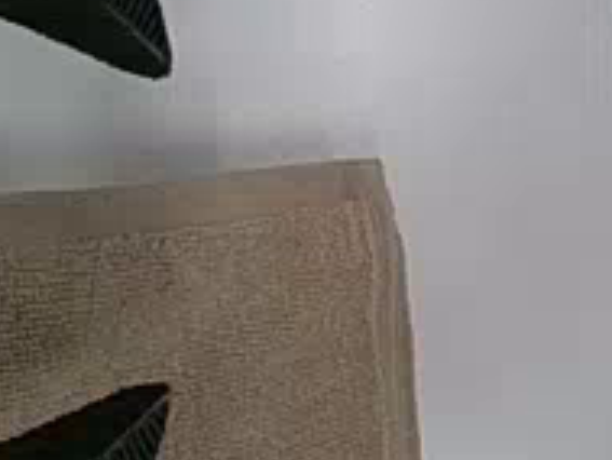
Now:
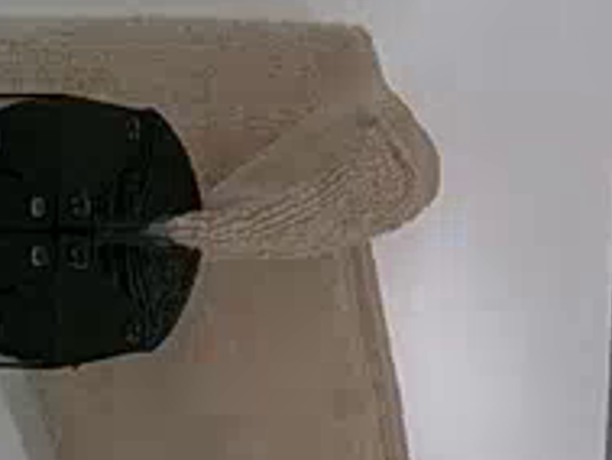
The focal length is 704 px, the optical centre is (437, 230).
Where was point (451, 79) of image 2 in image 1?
[443, 426]
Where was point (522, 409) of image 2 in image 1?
out of view
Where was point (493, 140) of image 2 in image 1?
out of view
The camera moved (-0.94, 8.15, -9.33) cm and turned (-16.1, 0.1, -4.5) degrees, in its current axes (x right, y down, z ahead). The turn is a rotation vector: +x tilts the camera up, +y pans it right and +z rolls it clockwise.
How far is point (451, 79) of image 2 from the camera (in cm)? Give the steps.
Match in image 1: (443, 426)
Lens distortion: small
Corrected for the turn = (443, 426) rotated by (16.1, -0.1, 4.5) degrees = (434, 223)
Parallax in y = 223 - 79 = 144 px
Pixels from centre = 223 - 230 = -7 px
Depth = (focal length × move down - pixels from centre × move ahead) / parallax = (704 × 8.15 - (-7) × (-9.33)) / 144 = (5737.6 - 65.31) / 144 = 5672.29 / 144 = 39.4 cm
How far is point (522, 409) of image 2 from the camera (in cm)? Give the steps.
Match in image 1: out of view, so can't triangulate
Depth ≈ 49.8 cm
